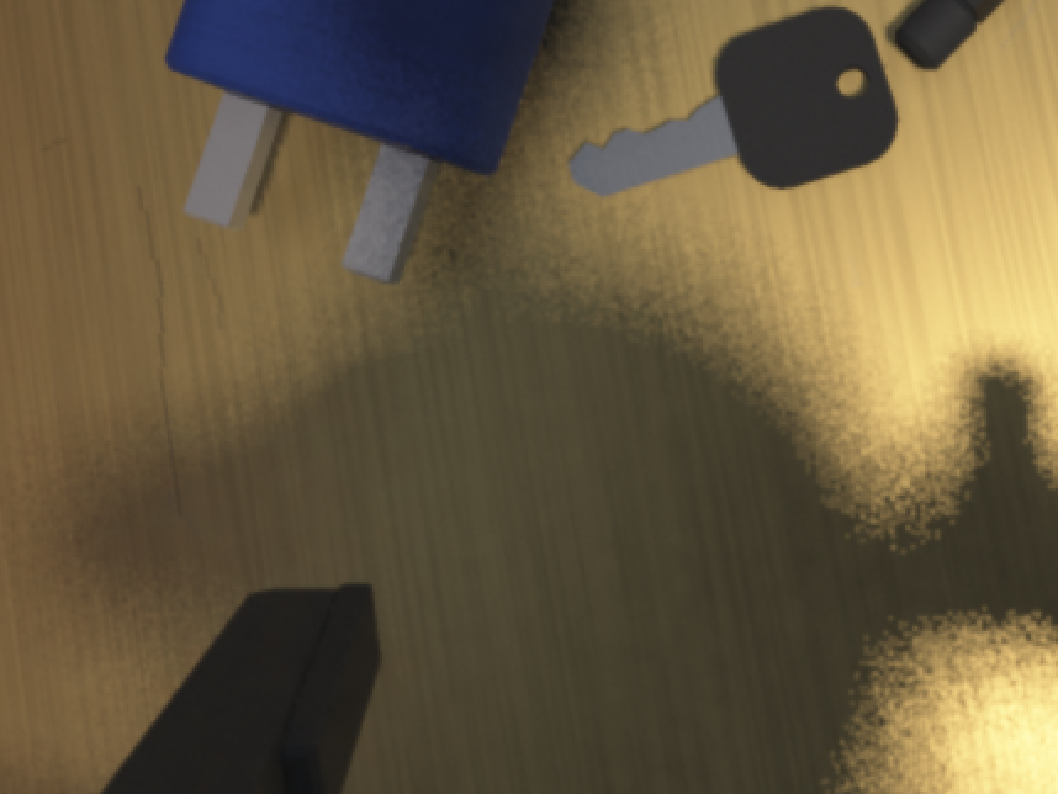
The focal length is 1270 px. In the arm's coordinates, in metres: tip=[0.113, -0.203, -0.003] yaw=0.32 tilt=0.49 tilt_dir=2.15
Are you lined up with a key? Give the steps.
Key: pixel (768, 112)
Spot straight below the gripper: (827, 506)
Offset right in the picture: about -0.007 m
Offset up in the picture: about 0.049 m
Picture right, in the arm's axes = (cos(yaw), sin(yaw)) = (cos(0.32), sin(0.32)) = (0.949, 0.315)
Picture up, in the arm's axes = (-sin(yaw), cos(yaw)) = (-0.315, 0.949)
Move = offset right * picture right + offset up * picture up = -0.007 * (0.949, 0.315) + 0.049 * (-0.315, 0.949) = (-0.022, 0.044) m
Target = tip + move = (0.113, -0.203) + (-0.022, 0.044) = (0.091, -0.159) m
Length of the move = sqrt((-0.022)^2 + 0.044^2) = 0.049 m
Lined up (within 0.02 m)? 0.049 >= 0.02, so no
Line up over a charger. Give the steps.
Charger: pixel (368, 1)
Spot straight below the gripper: (827, 506)
Offset right in the picture: about -0.051 m
Offset up in the picture: about 0.060 m
Picture right, in the arm's axes = (cos(yaw), sin(yaw)) = (cos(0.32), sin(0.32)) = (0.949, 0.315)
Picture up, in the arm's axes = (-sin(yaw), cos(yaw)) = (-0.315, 0.949)
Move = offset right * picture right + offset up * picture up = -0.051 * (0.949, 0.315) + 0.060 * (-0.315, 0.949) = (-0.067, 0.041) m
Target = tip + move = (0.113, -0.203) + (-0.067, 0.041) = (0.046, -0.162) m
Length of the move = sqrt((-0.067)^2 + 0.041^2) = 0.079 m
Lined up before moving (within 0.02 m)? 0.079 >= 0.02, so no
